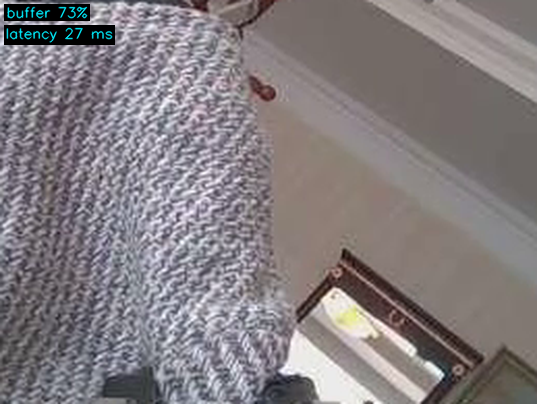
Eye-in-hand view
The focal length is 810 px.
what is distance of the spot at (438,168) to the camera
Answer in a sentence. Relative to the camera, the spot at (438,168) sits at a depth of 391 cm.
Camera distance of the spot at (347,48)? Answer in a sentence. From where the picture was taken, the spot at (347,48) is about 363 cm away.
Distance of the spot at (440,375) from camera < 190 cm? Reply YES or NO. NO.
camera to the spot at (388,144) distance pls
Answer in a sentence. The camera depth at the spot at (388,144) is 402 cm.
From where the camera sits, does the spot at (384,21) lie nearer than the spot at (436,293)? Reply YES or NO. YES.
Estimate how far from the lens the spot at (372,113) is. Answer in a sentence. The distance from the camera to the spot at (372,113) comes out to 401 cm.
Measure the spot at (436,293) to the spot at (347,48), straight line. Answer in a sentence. The vector from the spot at (436,293) to the spot at (347,48) has a length of 115 cm.
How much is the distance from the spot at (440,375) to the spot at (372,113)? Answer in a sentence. The spot at (440,375) and the spot at (372,113) are 128 cm apart.
